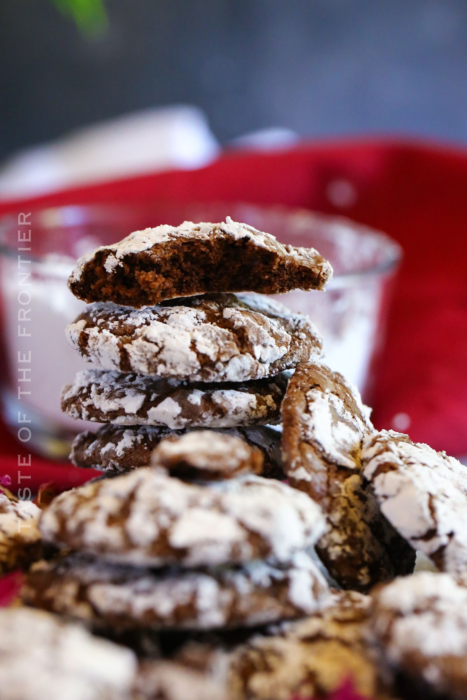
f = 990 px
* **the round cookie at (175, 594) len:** 2.5 inches
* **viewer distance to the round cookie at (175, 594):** 8.0 inches
